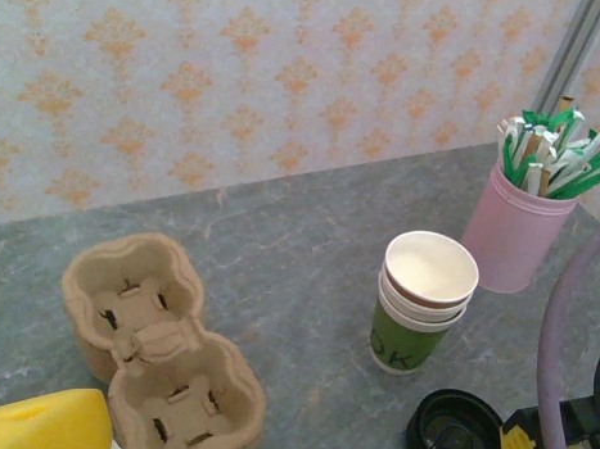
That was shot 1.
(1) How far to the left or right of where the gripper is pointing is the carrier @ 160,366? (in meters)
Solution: 0.155 meters to the left
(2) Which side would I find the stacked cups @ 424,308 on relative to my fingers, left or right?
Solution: right
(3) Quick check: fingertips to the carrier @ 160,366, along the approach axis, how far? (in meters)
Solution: about 0.244 meters
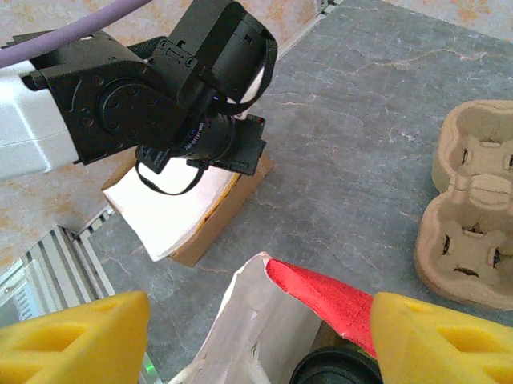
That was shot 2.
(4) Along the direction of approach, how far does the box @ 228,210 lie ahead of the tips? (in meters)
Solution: about 0.339 meters
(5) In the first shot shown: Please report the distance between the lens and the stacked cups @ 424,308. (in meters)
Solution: about 0.445 meters
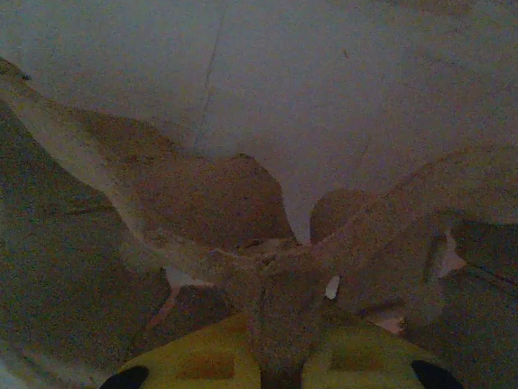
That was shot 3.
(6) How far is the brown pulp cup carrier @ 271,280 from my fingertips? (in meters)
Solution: about 0.038 meters
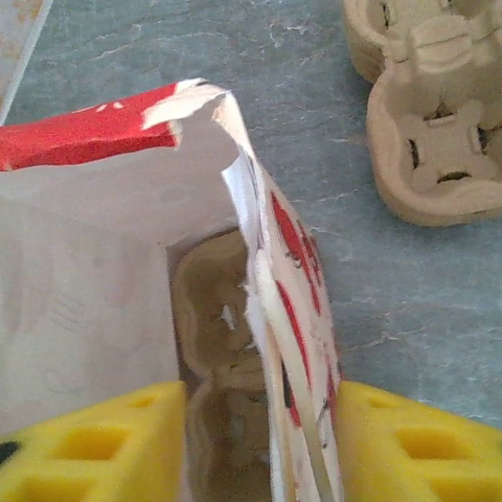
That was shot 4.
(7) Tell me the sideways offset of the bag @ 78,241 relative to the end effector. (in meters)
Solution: 0.097 meters to the left
